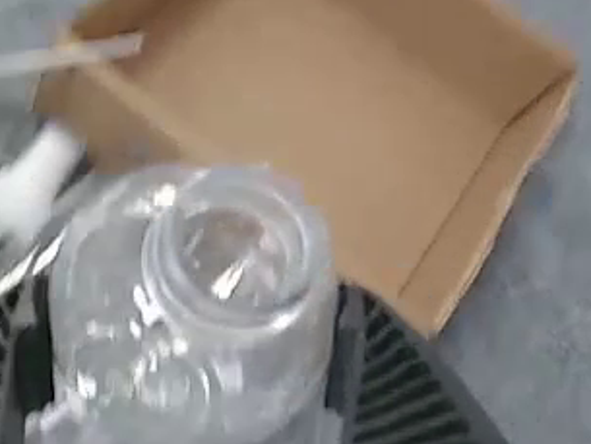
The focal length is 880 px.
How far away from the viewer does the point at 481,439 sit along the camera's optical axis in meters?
0.100

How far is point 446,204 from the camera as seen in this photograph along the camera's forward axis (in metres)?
0.392

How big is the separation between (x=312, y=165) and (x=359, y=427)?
0.903 ft

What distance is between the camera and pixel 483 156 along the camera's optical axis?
410mm

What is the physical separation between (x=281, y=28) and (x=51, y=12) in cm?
10.8

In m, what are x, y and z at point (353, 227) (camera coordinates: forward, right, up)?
(0.371, 0.024, -0.002)

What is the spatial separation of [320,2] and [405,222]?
0.361 feet

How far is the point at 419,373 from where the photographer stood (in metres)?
0.114

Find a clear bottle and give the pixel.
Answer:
(200, 241)

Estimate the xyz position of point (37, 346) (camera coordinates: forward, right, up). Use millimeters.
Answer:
(118, -35, -17)

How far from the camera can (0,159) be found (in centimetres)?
30.4

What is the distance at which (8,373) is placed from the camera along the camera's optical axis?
10.7cm

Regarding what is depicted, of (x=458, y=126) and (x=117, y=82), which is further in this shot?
(x=458, y=126)

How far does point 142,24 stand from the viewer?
371 millimetres

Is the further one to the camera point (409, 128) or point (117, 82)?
point (409, 128)

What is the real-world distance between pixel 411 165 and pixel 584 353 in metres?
0.100

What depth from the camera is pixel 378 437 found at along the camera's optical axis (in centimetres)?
10.3
